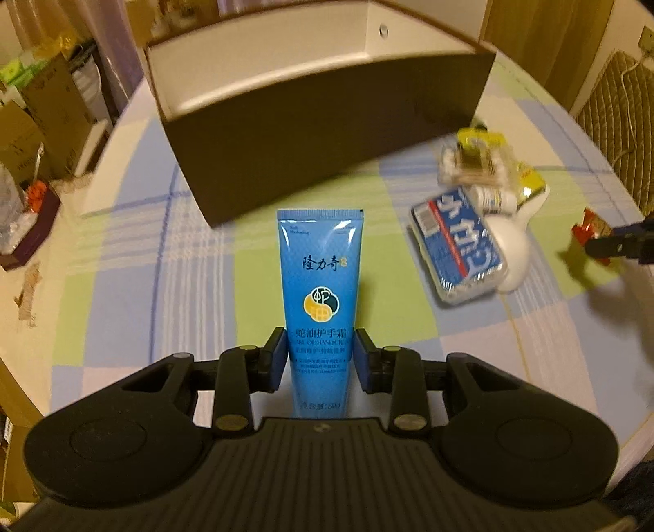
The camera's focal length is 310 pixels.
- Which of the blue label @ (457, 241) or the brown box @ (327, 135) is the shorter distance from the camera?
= blue label
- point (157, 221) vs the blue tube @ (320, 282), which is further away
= point (157, 221)
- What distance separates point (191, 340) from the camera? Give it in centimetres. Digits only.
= 20.8
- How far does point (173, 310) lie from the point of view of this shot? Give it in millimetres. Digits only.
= 220
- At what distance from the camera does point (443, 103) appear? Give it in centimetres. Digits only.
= 27.4
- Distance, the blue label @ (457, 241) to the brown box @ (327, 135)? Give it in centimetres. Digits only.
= 13.4
